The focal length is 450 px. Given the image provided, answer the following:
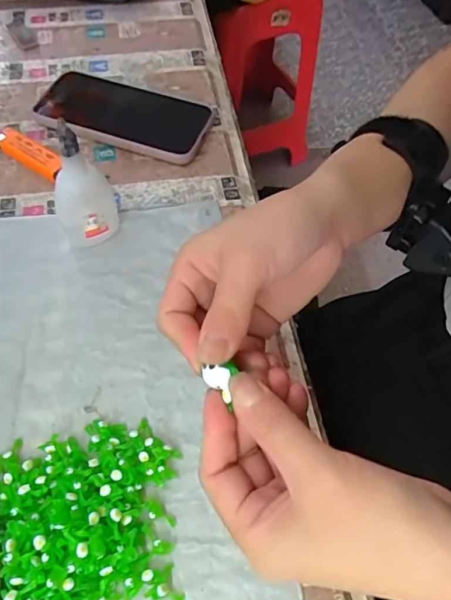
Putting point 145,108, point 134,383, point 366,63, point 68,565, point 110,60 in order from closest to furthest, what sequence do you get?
1. point 68,565
2. point 134,383
3. point 145,108
4. point 110,60
5. point 366,63

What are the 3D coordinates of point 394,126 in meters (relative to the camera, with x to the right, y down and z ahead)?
(0.099, -0.101, 0.282)

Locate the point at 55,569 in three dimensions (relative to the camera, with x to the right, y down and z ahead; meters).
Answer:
(-0.088, 0.139, 0.219)

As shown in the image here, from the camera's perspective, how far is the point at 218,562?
0.797 ft

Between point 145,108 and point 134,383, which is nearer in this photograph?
point 134,383

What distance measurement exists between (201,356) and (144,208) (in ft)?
0.75

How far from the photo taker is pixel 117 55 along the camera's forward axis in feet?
1.67

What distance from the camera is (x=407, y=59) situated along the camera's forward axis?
2.17 metres

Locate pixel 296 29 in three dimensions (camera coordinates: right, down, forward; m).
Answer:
(0.186, -0.716, 1.282)

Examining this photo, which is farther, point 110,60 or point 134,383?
point 110,60

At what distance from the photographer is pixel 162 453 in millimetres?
267

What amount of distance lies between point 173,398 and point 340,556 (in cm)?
16.3

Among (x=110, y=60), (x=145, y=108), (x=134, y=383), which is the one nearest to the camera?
(x=134, y=383)

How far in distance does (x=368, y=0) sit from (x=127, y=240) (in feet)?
8.39

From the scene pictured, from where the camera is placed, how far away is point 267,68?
1661mm

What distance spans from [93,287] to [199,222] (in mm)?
105

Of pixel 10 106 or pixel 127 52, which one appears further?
pixel 127 52

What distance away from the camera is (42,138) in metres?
0.44

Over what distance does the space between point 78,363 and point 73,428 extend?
4.7cm

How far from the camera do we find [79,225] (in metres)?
0.35

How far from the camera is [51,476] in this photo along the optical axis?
0.831 feet

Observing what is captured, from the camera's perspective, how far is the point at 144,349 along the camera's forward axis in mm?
316

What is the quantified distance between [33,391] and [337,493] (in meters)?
0.22
